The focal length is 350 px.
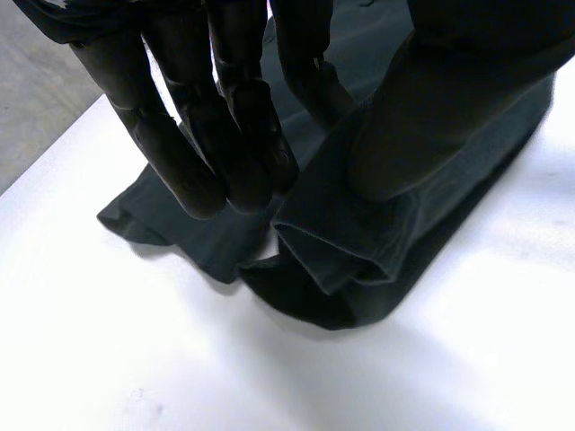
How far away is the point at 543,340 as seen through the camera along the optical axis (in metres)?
0.192

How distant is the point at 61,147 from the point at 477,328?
0.701m

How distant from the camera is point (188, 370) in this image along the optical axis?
0.871 ft

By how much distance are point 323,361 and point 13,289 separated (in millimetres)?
407

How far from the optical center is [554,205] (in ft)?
0.748

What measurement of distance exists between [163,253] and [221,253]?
0.243 feet

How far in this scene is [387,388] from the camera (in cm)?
20.8

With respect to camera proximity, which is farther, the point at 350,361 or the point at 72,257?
the point at 72,257

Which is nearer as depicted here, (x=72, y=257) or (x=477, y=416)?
(x=477, y=416)

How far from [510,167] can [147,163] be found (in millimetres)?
393

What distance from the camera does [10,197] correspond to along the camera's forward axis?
0.602m

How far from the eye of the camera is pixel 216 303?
288 mm

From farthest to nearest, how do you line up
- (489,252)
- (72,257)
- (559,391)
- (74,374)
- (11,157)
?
(11,157) → (72,257) → (74,374) → (489,252) → (559,391)

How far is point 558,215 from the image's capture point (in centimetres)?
22.4

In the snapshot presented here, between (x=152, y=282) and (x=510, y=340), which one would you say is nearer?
(x=510, y=340)

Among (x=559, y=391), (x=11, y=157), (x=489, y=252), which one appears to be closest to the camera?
(x=559, y=391)

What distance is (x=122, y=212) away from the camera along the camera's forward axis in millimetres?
399

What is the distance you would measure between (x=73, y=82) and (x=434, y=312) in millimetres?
749

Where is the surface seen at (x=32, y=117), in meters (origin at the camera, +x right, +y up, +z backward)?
(-0.466, 0.185, -0.637)

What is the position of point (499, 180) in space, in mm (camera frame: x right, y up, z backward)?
(152, 27, -252)

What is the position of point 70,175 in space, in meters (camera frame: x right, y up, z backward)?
(-0.337, 0.067, -0.542)

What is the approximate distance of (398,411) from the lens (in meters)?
0.200

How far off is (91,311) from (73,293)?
0.046 meters
